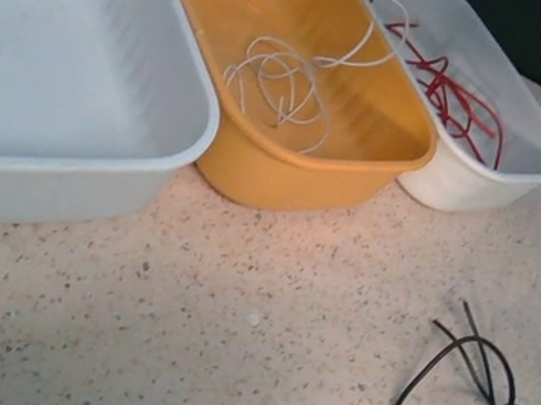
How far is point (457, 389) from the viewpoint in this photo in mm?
361

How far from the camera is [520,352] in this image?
1.351 feet

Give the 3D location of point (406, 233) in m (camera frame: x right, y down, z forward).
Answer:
(0.099, 0.023, 0.426)

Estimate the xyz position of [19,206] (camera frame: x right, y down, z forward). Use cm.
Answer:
(-10.8, 0.2, 26.1)

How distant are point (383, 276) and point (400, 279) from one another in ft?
0.046

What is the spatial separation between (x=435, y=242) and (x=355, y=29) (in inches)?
6.75

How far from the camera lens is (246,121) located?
0.305 m

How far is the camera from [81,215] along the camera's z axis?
289mm

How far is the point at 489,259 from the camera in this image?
1.504 ft

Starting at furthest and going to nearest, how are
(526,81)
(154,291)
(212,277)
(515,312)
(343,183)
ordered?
1. (526,81)
2. (515,312)
3. (343,183)
4. (212,277)
5. (154,291)

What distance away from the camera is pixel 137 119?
35.0cm

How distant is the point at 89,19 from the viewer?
386 millimetres

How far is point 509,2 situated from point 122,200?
536mm

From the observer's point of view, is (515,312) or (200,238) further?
(515,312)

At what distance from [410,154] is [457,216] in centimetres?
10.6

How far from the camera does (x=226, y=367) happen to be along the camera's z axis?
0.294m

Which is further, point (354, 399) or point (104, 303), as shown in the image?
point (354, 399)

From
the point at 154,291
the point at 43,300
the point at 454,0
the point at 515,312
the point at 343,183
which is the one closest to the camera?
the point at 43,300

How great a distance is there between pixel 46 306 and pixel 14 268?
0.075 ft

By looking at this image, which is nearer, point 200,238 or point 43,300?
point 43,300

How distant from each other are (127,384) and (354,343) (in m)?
0.137

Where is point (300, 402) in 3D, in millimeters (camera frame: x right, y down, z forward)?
(16, 104, 302)

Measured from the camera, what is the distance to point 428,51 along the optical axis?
1.944 ft
